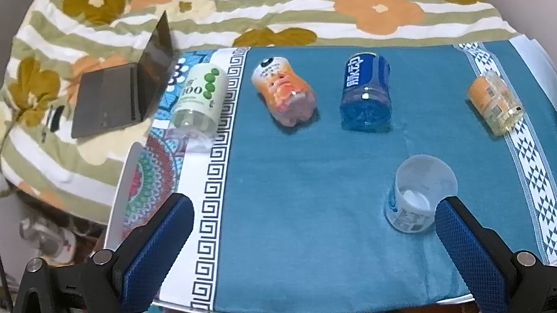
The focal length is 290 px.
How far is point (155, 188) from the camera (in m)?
0.311
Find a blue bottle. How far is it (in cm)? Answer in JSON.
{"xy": [366, 91], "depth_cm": 32.8}
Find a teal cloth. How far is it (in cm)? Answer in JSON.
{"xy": [309, 193], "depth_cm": 31.6}
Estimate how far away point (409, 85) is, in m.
0.417
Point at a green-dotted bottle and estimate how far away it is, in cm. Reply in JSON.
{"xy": [197, 102], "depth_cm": 32.4}
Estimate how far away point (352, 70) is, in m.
0.360
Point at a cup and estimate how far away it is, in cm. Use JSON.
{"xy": [421, 195], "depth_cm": 29.7}
